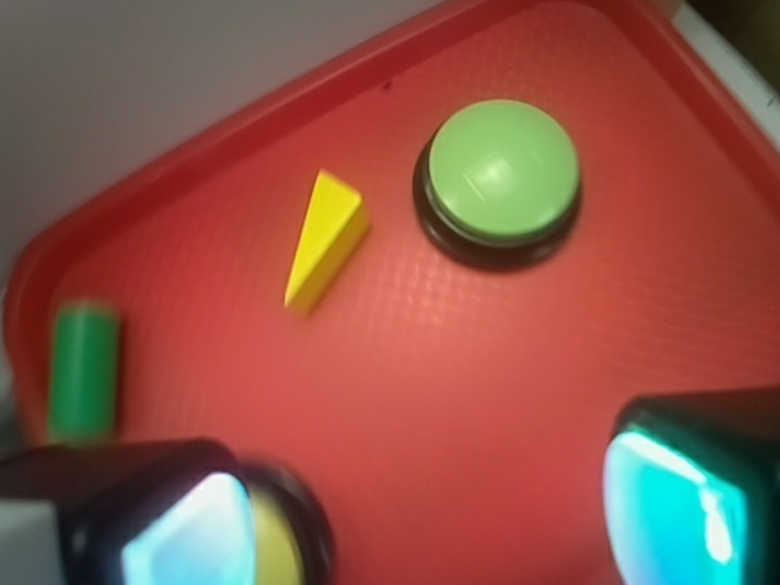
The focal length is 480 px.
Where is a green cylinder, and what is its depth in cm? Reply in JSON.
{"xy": [83, 369], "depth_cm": 21.2}
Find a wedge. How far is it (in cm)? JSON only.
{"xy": [324, 240], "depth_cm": 22.5}
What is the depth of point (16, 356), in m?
0.223
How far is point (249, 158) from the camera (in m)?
0.259
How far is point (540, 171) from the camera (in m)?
0.225
